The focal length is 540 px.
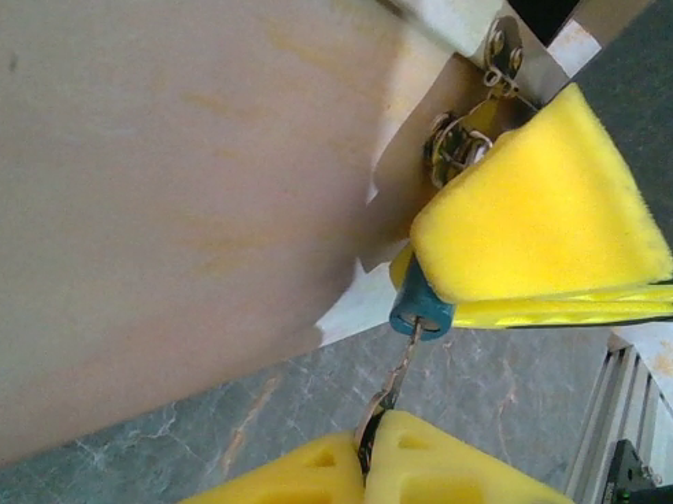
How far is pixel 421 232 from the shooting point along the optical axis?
88mm

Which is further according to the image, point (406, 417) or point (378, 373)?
point (378, 373)

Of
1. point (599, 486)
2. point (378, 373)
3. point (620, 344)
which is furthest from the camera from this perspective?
point (620, 344)

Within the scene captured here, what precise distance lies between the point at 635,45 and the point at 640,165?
0.02m

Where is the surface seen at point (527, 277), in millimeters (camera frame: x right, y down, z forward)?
(30, 4, 82)

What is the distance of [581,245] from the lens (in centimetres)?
8.1

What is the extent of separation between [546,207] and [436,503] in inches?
1.81

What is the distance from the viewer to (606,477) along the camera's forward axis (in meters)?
0.46

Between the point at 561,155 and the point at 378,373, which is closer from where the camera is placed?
the point at 561,155

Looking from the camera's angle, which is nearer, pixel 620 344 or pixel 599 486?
pixel 599 486

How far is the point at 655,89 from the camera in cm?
8.2

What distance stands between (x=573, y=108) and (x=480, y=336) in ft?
1.15

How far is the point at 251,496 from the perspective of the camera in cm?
7.1

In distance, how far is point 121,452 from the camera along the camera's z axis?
19.4 cm

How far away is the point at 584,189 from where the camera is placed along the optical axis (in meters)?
0.08

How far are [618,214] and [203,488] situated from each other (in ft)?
0.61

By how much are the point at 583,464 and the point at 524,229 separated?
0.45 meters

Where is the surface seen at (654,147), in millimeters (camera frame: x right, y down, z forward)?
(49, -16, 80)

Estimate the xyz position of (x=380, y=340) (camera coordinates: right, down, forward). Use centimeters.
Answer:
(2.7, 5.3, 32.6)

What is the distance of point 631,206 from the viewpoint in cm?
8.0

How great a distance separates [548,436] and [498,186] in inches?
15.73

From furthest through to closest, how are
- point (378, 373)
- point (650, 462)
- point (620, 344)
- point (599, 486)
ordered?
point (620, 344) > point (650, 462) > point (599, 486) > point (378, 373)

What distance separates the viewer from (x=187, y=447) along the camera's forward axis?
21.2 cm
